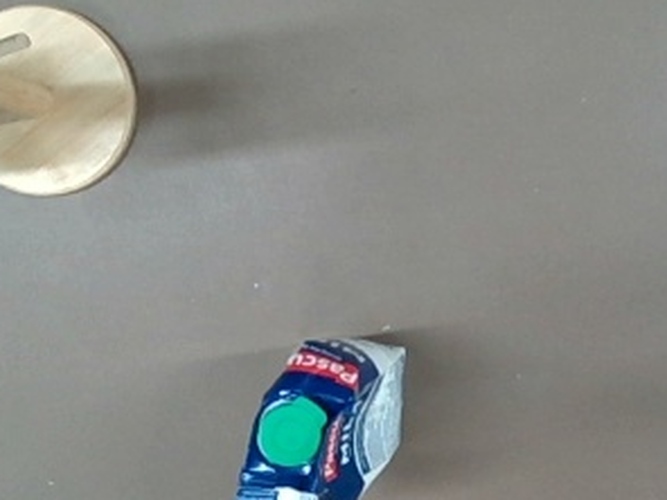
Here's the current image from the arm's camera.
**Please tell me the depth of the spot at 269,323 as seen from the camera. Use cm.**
~62.1 cm

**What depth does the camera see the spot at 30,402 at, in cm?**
~64.3 cm

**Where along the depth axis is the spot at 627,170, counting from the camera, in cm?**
~58.8 cm

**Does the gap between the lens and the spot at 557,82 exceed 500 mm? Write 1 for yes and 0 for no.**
1

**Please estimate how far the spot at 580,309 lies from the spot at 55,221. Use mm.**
~369 mm

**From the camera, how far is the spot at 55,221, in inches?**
~25.0 in

